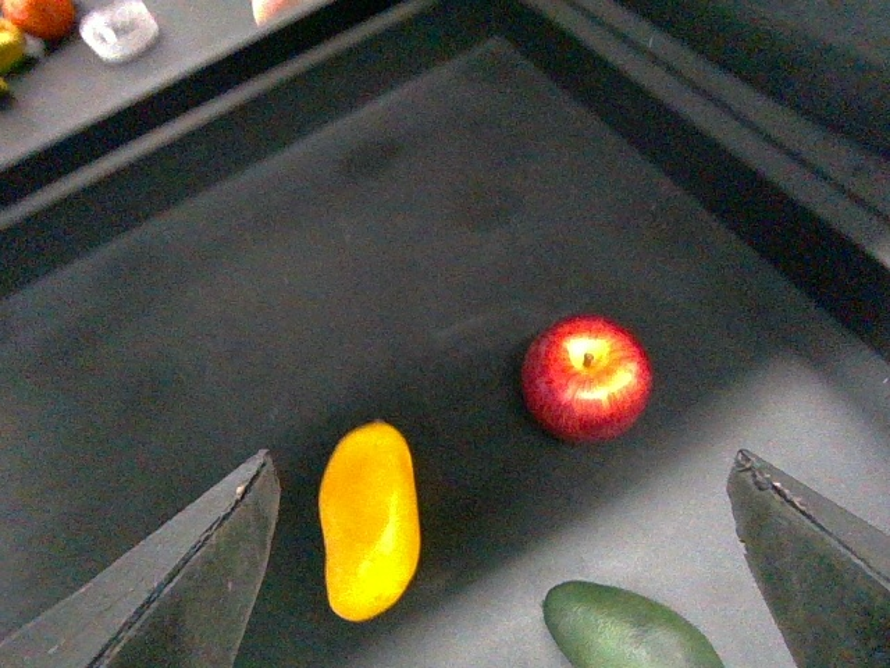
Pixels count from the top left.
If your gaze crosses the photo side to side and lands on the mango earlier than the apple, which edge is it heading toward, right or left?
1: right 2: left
1: right
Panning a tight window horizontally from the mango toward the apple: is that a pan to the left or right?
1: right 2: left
1: right
